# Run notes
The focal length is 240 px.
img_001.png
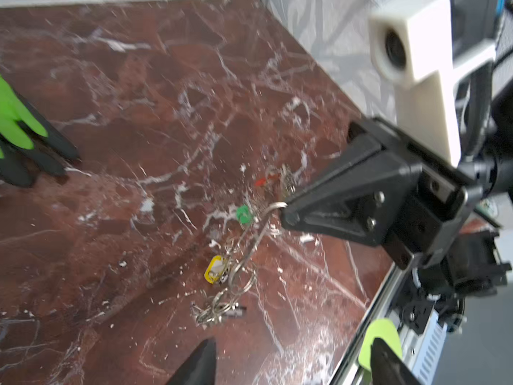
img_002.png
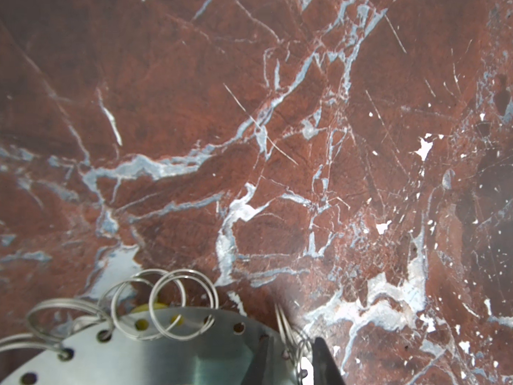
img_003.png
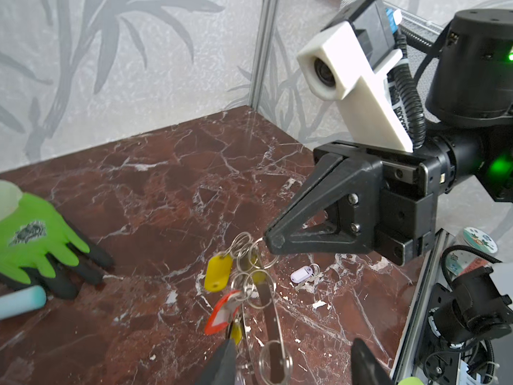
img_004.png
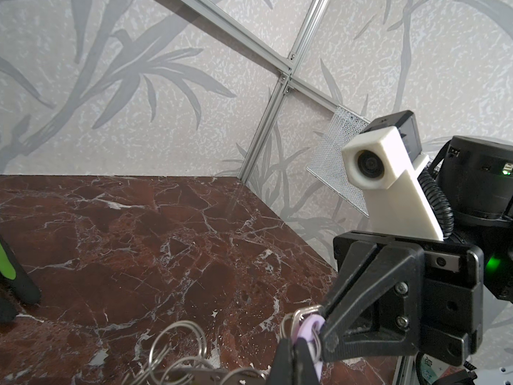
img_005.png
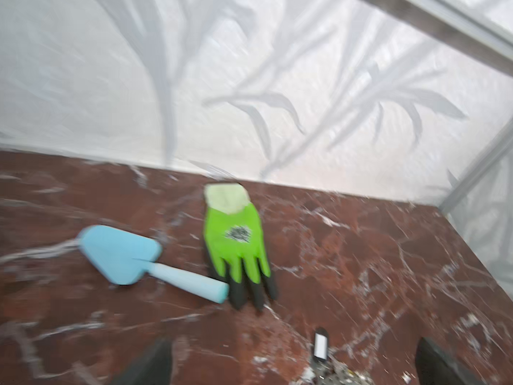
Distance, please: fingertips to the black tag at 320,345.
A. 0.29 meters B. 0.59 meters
A
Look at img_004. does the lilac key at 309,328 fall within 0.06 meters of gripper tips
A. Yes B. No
A
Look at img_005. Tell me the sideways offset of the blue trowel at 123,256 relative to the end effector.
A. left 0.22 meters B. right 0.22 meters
A
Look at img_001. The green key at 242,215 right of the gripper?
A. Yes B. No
B
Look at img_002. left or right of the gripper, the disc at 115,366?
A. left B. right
A
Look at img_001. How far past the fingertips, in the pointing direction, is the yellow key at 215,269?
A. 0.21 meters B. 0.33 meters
A
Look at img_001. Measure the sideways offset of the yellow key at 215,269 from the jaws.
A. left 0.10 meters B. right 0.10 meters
A
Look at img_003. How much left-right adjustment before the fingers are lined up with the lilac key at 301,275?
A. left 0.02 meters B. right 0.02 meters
B
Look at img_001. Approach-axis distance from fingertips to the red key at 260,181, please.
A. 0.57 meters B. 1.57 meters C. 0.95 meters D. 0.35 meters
D
